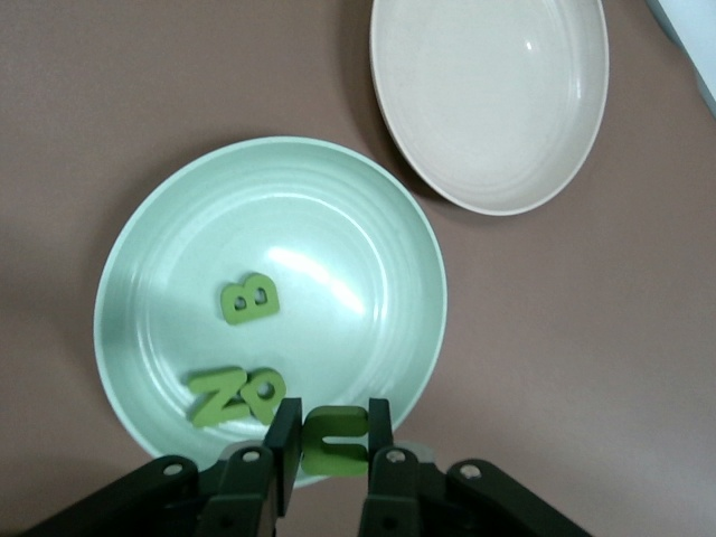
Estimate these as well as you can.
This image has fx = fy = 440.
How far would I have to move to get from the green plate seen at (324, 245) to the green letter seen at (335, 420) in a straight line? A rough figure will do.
The actual distance between the green plate seen at (324, 245) and the green letter seen at (335, 420) is close to 14 centimetres.

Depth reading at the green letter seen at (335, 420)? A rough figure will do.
The green letter seen at (335, 420) has a depth from the camera of 14 centimetres.

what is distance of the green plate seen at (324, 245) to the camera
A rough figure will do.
Judging by eye, the green plate seen at (324, 245) is 27 centimetres from the camera.

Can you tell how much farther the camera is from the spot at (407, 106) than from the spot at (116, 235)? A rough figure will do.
From the camera, the spot at (407, 106) is more distant than the spot at (116, 235) by 6 centimetres.

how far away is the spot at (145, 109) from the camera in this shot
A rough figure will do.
The spot at (145, 109) is at a depth of 22 centimetres.

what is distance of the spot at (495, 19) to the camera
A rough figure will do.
From where the picture was taken, the spot at (495, 19) is about 30 centimetres away.

